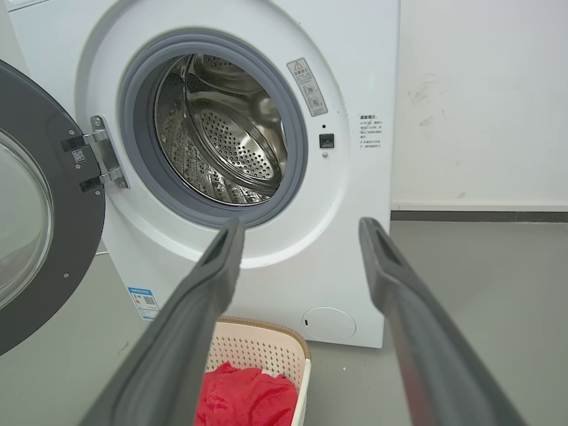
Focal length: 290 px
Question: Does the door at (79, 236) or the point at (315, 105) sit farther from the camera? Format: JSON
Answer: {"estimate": "door at (79, 236)"}

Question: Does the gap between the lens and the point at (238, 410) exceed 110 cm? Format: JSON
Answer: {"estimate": false}

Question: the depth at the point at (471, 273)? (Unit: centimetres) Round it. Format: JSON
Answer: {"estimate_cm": 83}

